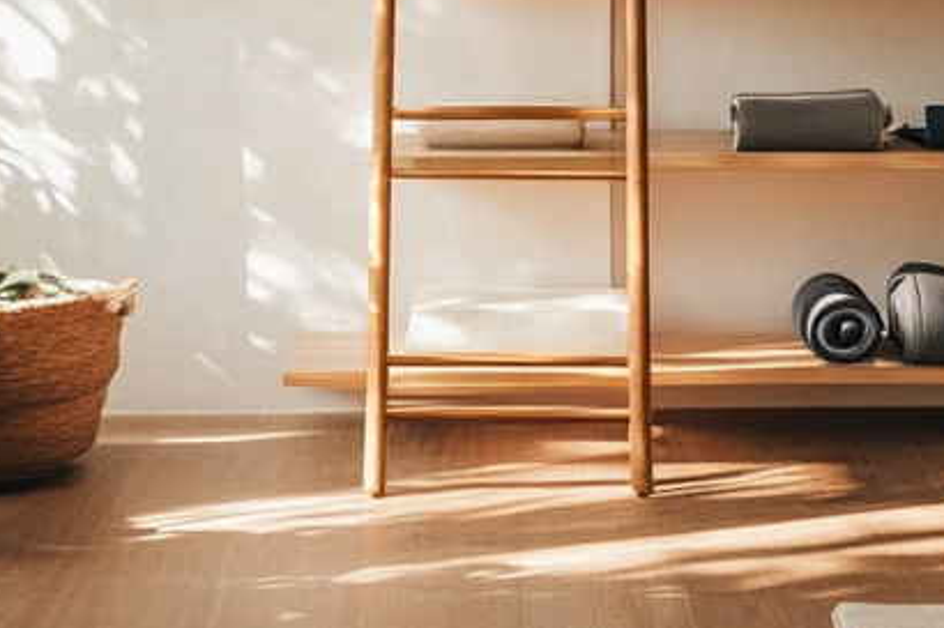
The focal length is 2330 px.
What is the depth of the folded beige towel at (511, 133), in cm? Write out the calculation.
Endpoints: (417, 136), (585, 134)
Physical span ≈ 38.2 cm
Span in pixels = √((585 − 417)² + (136 − 134)²) = 168 px
Distance = focal length × physical span / span in pixels = 2330 × 38.2 / 168 = 529.8 cm
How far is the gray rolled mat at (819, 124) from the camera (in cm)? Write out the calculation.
Endpoints: (729, 121), (890, 120)
Physical span ≈ 35.3 cm
Span in pixels = √((890 − 729)² + (121 − 120)²) = 161 px
Distance = focal length × physical span / span in pixels = 2330 × 35.3 / 161 = 510.9 cm
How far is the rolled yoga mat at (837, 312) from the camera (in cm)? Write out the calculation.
Endpoints: (792, 318), (883, 319)
Physical span ≈ 19.8 cm
Span in pixels = √((883 − 792)² + (319 − 318)²) = 91 px
Distance = focal length × physical span / span in pixels = 2330 × 19.8 / 91 = 507.0 cm
